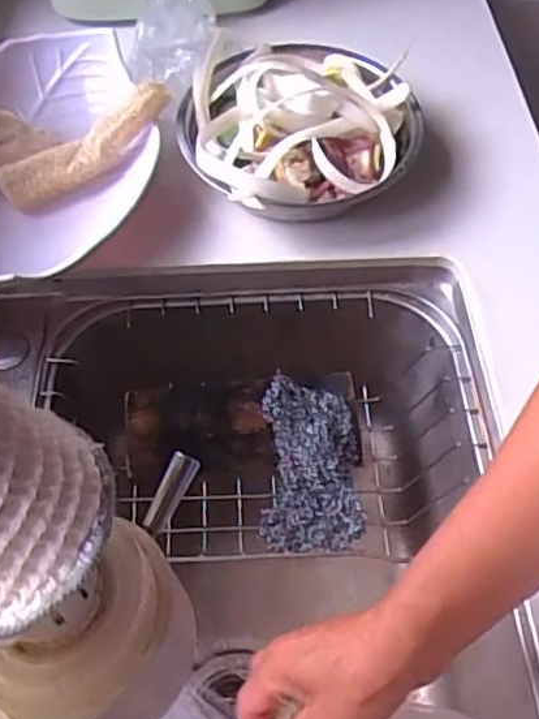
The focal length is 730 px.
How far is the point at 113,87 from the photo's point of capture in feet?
2.204

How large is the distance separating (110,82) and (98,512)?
1.927ft

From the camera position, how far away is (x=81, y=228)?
634 mm

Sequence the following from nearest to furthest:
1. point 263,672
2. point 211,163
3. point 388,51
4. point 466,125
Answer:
point 263,672 < point 211,163 < point 466,125 < point 388,51

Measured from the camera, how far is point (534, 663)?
1.593ft

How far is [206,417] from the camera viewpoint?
64.1 cm

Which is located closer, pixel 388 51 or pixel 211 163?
pixel 211 163

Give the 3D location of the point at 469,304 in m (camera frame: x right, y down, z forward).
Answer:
(0.159, -0.044, 0.588)

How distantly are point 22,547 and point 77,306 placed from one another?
1.566ft

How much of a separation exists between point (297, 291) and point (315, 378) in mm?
88

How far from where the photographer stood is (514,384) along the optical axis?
1.883 ft

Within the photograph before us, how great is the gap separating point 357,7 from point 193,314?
470 mm

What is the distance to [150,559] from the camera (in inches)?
8.87

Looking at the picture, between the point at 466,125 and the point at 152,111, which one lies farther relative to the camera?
the point at 466,125

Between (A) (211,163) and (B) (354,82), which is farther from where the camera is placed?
(B) (354,82)

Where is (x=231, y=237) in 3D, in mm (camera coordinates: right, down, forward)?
(-32, -102, 611)

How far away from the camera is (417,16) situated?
0.871 m

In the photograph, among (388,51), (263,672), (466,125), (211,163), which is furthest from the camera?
(388,51)

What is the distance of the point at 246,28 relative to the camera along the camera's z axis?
0.800 meters

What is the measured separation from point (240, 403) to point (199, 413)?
0.120ft

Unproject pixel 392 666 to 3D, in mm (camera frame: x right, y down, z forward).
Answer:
(66, 164, 405)

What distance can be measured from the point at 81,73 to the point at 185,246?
22.2 cm

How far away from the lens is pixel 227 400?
64.8 centimetres
